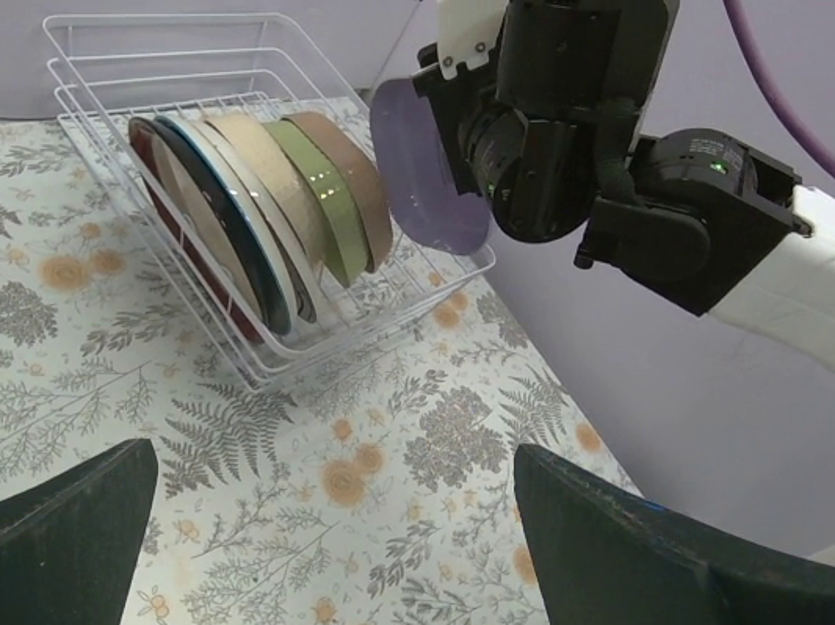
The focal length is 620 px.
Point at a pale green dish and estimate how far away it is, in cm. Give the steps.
Pixel: (345, 254)
Opposite edges: (293, 125), (358, 274)
Span in pixels = sqrt((358 - 293)**2 + (274 - 125)**2) = 163 px
Physical span ~ 13.5 cm
Distance from the camera = focal length * physical span / span in pixels = 620 * 13.5 / 163 = 51.3 cm
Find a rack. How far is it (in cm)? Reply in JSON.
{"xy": [119, 69], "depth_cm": 63.8}
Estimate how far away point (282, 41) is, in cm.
75.0
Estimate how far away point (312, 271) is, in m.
0.500
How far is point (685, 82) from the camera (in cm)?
62.7
